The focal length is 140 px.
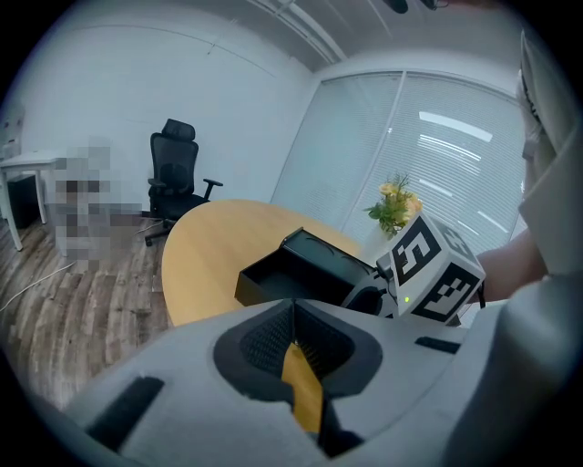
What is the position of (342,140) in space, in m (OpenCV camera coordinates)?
(0.479, -0.887, 1.135)

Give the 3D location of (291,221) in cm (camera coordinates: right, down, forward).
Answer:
(-0.1, -6.2, 70.7)

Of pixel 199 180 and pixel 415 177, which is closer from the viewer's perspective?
pixel 415 177

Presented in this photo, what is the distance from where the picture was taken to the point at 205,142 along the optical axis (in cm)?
125.8

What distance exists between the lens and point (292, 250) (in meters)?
0.264

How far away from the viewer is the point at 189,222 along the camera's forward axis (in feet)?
1.017

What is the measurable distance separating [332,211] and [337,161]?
0.477 meters

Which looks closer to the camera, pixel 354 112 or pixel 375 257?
pixel 375 257

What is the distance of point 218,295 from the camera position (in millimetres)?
181

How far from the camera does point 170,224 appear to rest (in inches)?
45.24

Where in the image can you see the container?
[278, 274]

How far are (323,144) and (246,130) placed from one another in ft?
3.059

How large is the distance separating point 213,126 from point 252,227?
1.607 metres

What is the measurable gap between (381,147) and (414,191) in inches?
17.30

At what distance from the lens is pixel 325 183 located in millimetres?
1278

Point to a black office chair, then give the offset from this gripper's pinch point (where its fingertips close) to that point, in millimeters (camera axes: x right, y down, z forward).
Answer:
(175,174), offset (-1154, -629, 942)

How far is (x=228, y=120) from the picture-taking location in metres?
1.242

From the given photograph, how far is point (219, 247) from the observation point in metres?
0.280

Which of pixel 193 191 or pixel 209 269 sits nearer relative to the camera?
pixel 209 269
